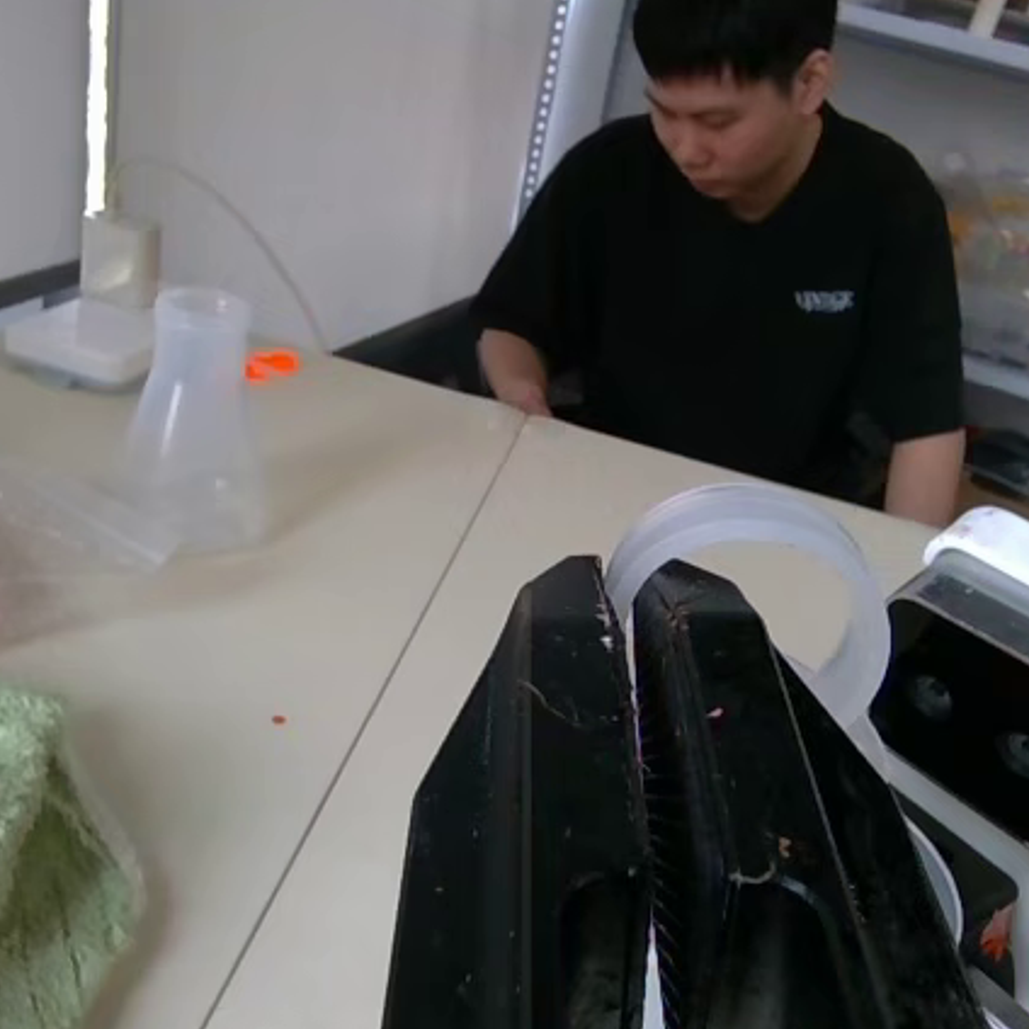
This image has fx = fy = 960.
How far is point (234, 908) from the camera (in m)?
0.33
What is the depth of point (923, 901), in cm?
6.1
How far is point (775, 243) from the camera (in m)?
1.01
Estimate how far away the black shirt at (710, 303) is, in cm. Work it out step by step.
True size ≈ 53.7 cm
Opposite edges: (474, 315), (954, 292)
Size in pixels = √((954 − 474)² + (315 − 292)²) = 481 px
Depth = focal length × true size ÷ size in pixels = 960 × 53.7 ÷ 481 = 107.2 cm
